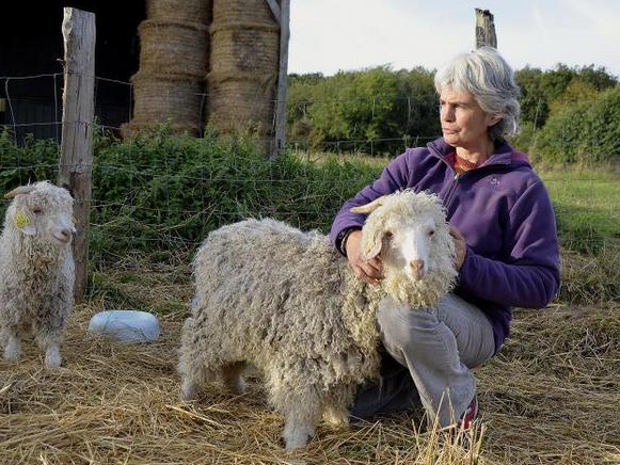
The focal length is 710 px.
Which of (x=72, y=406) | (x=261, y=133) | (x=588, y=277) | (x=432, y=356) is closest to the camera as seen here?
(x=432, y=356)

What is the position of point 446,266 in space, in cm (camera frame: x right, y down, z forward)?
(51, 13, 263)

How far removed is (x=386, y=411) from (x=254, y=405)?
0.61 meters

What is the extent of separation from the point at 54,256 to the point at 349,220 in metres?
1.84

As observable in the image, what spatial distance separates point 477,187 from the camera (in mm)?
2931

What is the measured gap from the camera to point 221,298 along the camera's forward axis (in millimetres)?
3130

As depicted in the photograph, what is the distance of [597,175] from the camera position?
38.6ft

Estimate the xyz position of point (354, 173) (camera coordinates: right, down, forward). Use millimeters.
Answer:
(440, -580, 6947)

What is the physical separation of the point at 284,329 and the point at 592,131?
1353cm

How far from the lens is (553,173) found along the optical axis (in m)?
11.8

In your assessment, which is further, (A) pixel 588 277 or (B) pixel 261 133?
(B) pixel 261 133

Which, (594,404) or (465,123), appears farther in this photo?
(594,404)

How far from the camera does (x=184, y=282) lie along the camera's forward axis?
5.65 m

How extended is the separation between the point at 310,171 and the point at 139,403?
399cm

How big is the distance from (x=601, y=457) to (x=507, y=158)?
1263 mm

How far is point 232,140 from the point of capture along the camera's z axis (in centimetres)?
710

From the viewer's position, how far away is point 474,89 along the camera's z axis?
284 centimetres

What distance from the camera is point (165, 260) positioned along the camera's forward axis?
5.95 meters

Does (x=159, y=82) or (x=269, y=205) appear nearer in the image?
(x=269, y=205)

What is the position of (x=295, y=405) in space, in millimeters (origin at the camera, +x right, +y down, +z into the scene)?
(-58, 680, 2794)

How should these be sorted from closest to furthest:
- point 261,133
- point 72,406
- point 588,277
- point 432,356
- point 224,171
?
1. point 432,356
2. point 72,406
3. point 588,277
4. point 224,171
5. point 261,133

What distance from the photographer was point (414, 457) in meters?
2.58

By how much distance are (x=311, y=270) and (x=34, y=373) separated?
1545 mm
